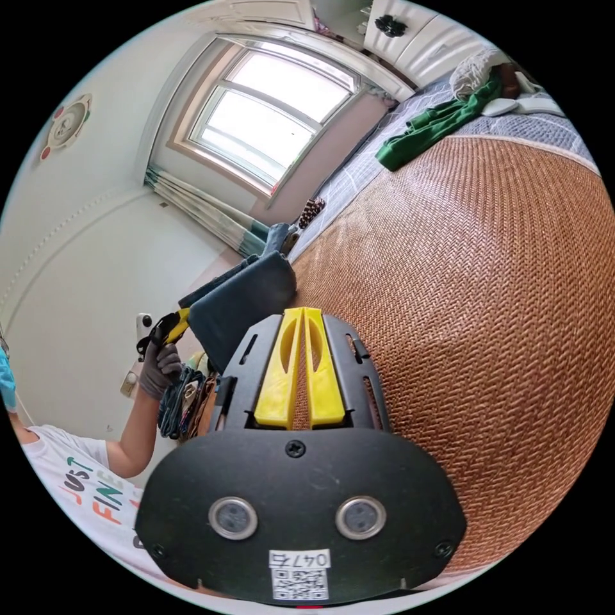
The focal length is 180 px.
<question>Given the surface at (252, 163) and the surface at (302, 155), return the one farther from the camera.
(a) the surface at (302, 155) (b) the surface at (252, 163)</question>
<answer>b</answer>
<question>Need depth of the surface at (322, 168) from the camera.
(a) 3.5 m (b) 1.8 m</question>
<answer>b</answer>
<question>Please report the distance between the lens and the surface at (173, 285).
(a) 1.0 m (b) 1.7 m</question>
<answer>b</answer>
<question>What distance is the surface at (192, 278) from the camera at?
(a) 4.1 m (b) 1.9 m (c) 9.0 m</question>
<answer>b</answer>
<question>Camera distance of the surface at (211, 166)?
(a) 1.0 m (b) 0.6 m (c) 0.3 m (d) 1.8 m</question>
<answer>d</answer>
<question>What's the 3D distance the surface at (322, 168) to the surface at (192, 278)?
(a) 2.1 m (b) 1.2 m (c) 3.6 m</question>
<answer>a</answer>
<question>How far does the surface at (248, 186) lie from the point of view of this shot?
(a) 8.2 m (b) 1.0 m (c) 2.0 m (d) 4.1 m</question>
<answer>c</answer>
